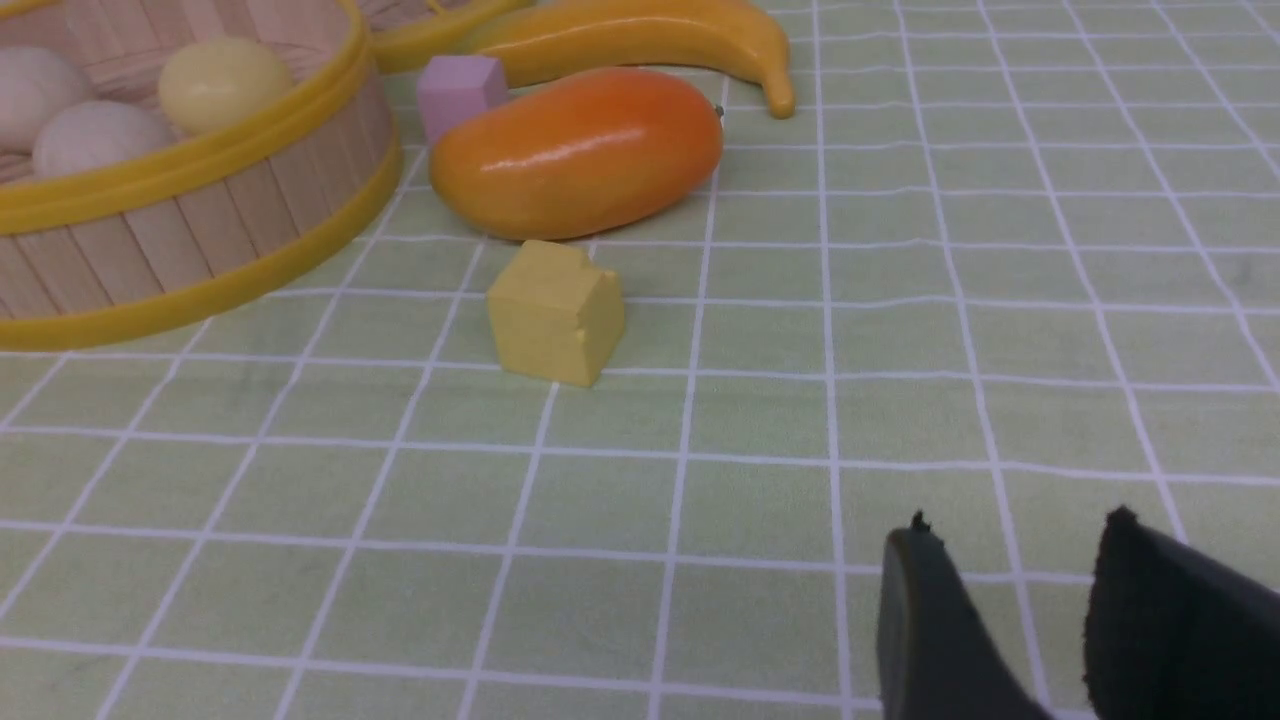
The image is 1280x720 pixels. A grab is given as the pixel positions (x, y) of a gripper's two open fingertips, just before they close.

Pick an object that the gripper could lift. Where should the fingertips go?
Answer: [[491, 388], [660, 306]]

